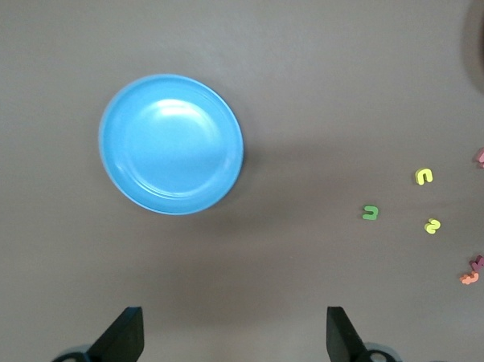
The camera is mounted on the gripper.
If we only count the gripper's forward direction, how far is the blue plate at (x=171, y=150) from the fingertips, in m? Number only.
0.303

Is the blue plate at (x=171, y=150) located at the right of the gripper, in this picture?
no

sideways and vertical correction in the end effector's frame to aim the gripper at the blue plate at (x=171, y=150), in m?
left by 0.114, up by 0.103

